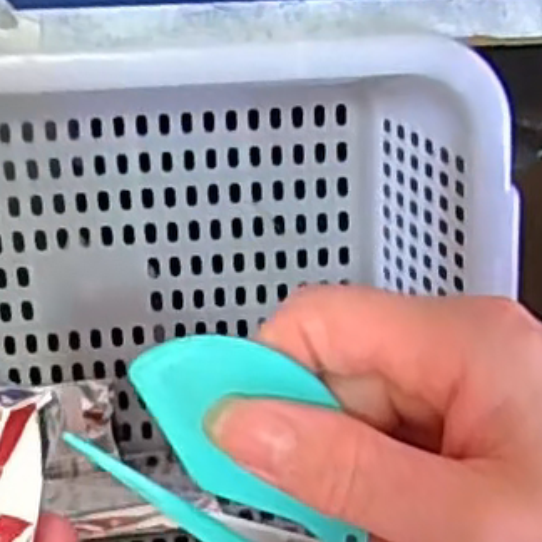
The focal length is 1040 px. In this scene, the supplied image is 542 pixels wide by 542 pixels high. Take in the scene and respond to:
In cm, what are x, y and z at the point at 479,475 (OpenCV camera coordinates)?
(4.5, 4.4, 22.6)

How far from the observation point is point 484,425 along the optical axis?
0.23 m

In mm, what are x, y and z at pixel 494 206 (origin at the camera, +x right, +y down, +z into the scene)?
(87, -25, 402)

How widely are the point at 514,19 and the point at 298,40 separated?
82 millimetres

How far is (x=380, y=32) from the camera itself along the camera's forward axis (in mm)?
378

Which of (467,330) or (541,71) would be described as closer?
(467,330)

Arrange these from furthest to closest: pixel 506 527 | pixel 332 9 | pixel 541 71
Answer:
pixel 541 71, pixel 332 9, pixel 506 527

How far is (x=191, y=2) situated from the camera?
0.38 metres

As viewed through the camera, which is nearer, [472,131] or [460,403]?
[460,403]

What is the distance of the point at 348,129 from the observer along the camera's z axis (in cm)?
48.6

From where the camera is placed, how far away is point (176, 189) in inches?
19.35

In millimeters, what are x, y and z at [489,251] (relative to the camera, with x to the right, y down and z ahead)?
(87, -8, 410)

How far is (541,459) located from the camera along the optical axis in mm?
223

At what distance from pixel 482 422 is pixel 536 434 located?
1.2 cm

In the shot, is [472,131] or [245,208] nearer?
[472,131]

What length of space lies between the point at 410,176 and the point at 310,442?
0.24 meters

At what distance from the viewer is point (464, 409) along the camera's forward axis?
0.23 m

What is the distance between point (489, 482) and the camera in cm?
22.5

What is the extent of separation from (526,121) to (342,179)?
73.0 cm

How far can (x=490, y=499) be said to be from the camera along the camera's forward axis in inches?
8.78

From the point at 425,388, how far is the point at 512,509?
1.26 inches

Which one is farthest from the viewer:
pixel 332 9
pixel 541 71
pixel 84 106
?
pixel 541 71

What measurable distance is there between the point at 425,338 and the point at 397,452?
26 millimetres
